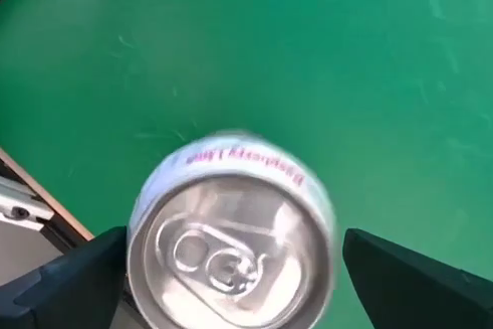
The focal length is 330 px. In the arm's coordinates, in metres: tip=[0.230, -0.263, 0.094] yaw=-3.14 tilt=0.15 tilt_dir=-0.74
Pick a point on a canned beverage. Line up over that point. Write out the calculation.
Canned beverage: pixel (230, 258)
Going straight down, the gripper lands at: (237, 241)
Error right in the image ≈ -0.001 m
Error up in the image ≈ 0.003 m
Image right, in the arm's axes = (cos(yaw), sin(yaw)) = (cos(-3.14), sin(-3.14)) = (-1.000, -0.002)
Image up, in the arm's axes = (-sin(yaw), cos(yaw)) = (0.002, -1.000)
Move = error right · image right + error up · image up = -0.001 · (-1.000, -0.002) + 0.003 · (0.002, -1.000) = (0.001, -0.003) m
Goal = tip + move = (0.230, -0.263) + (0.001, -0.003) = (0.231, -0.266) m
Length of the move = √(0.001² + (-0.003)²) = 0.003 m
Already lined up (within 0.02 m)? 0.003 < 0.02, so yes
